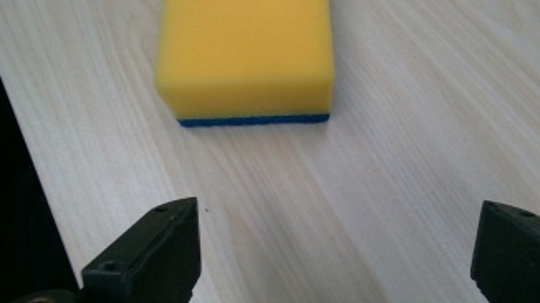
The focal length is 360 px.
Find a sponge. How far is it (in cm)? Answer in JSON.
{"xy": [244, 70], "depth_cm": 13.8}
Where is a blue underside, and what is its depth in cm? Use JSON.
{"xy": [305, 120], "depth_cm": 16.5}
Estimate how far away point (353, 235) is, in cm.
15.4
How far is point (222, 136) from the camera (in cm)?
16.7
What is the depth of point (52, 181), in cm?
16.3
